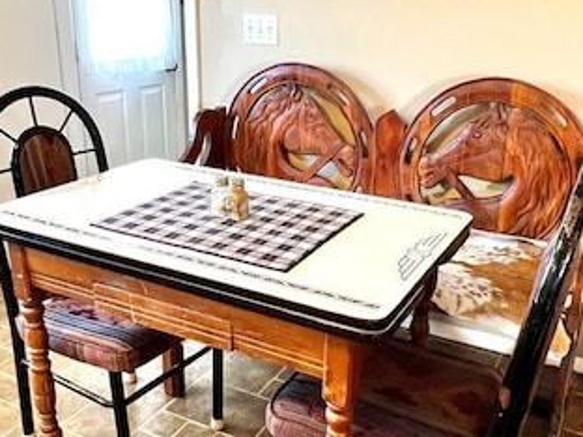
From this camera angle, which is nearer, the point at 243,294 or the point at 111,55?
the point at 243,294

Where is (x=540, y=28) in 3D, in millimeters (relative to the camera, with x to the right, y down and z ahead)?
(857, -650, 2104)

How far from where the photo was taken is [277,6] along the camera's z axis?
8.29ft

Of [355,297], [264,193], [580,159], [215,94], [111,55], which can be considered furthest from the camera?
[111,55]

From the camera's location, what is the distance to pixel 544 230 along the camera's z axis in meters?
2.18

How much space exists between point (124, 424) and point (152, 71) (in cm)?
270

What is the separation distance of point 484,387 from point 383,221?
46cm

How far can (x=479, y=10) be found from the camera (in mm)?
2177

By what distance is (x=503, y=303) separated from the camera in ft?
5.93

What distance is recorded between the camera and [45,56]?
3.06 meters

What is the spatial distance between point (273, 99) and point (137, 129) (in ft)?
5.12

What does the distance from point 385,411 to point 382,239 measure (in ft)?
1.24

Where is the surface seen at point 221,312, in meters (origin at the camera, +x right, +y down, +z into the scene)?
(-0.14, 0.19, 1.27)

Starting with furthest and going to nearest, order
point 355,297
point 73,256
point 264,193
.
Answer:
point 264,193 → point 73,256 → point 355,297

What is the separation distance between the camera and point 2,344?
2.50 m

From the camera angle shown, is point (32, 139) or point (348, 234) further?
point (32, 139)

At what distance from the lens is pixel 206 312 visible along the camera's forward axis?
1286 mm

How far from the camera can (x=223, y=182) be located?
1.60 meters

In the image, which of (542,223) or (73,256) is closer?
(73,256)

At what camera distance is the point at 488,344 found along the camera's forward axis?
240 cm

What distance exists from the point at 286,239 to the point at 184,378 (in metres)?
1.08

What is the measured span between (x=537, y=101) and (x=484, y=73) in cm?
22

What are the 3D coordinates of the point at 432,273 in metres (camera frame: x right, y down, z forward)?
(0.30, 0.12, 1.31)
